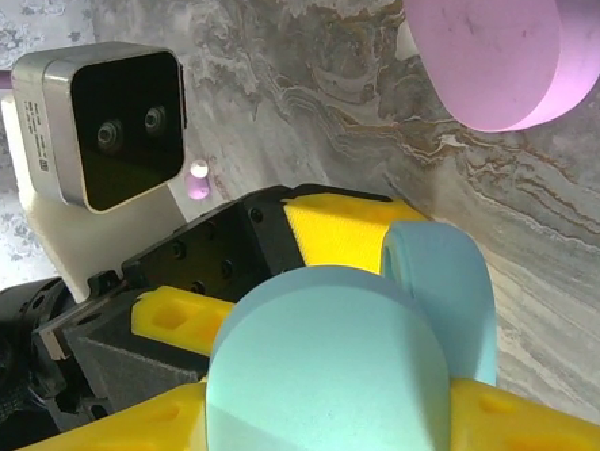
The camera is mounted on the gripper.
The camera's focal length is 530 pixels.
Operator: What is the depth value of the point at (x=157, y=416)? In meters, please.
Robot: The depth is 0.081 meters.
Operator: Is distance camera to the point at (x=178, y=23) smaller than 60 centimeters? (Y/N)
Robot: Y
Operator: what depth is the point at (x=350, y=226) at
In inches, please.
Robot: Approximately 6.8 inches.
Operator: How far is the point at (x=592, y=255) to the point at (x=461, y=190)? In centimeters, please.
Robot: That's roughly 4.7 centimeters.
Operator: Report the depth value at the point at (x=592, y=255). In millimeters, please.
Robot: The depth is 136 millimeters.
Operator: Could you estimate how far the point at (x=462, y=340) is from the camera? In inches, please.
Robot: Roughly 4.2 inches from the viewpoint.
